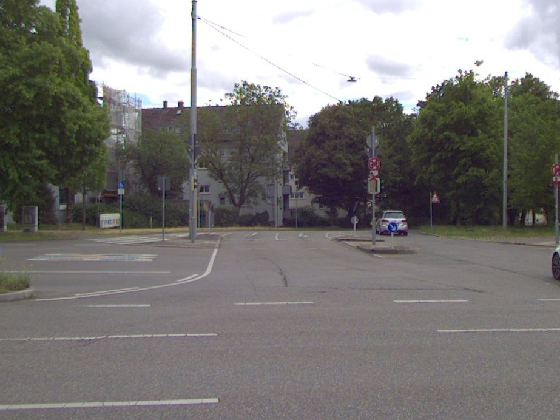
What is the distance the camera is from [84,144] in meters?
28.7

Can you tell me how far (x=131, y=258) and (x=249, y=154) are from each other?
50.2m

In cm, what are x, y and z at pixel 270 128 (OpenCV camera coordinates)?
(-101, -849, 6448)

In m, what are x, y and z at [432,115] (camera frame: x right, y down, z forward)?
(11.46, -6.88, 45.01)

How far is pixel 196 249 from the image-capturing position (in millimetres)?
22138

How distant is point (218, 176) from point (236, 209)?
1253 centimetres

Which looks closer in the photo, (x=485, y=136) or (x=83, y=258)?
(x=83, y=258)

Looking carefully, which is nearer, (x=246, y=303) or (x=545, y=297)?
(x=246, y=303)

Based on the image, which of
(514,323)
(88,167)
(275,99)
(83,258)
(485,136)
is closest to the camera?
(514,323)

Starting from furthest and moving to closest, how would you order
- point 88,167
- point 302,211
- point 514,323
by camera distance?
point 302,211
point 88,167
point 514,323

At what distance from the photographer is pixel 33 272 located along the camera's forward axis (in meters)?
15.0

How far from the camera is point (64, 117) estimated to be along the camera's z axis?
2772 centimetres

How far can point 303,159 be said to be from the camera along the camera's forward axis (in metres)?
55.0

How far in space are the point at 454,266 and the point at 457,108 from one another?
28552 mm

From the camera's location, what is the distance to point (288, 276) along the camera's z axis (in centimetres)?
1512

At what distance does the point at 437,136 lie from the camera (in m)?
44.6

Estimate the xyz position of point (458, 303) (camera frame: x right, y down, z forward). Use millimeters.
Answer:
(3228, 1623, 10897)

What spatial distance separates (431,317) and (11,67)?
2235 centimetres

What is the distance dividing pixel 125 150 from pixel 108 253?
31.9 meters

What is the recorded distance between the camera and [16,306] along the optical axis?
10363 mm

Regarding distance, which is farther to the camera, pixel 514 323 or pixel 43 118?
pixel 43 118

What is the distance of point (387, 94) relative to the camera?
64.9 metres

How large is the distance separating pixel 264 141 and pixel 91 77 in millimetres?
25251
